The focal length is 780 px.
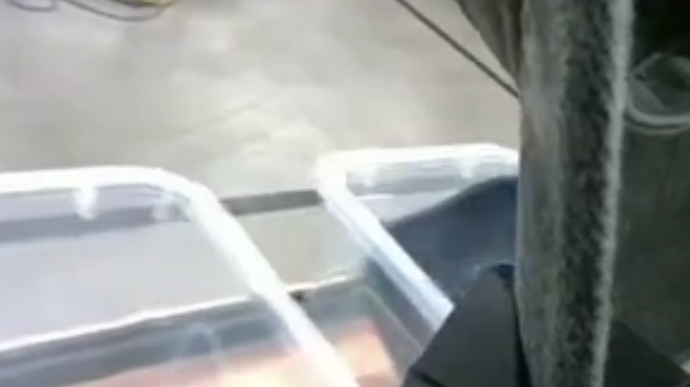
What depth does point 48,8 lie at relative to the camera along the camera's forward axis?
2.617 metres

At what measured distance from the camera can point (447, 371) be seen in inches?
3.00

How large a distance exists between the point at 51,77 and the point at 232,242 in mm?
2079

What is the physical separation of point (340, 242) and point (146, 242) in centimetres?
11.3

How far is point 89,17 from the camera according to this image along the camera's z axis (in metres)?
2.679

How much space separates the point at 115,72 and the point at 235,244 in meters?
2.186

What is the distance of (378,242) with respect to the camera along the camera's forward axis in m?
0.433

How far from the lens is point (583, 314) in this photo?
71mm

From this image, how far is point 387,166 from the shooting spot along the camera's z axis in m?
0.508

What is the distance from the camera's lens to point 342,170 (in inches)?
19.24

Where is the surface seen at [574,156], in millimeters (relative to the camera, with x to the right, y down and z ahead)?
(21, -3, 68)

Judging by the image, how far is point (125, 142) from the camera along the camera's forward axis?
218.4 cm

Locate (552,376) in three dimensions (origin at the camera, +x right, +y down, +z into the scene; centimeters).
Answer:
(2.0, 1.8, 7.3)

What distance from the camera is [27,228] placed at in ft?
1.232

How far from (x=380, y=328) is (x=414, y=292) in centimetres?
5.3

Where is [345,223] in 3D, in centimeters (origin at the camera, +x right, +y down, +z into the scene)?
(0.2, 1.7, 46.0)
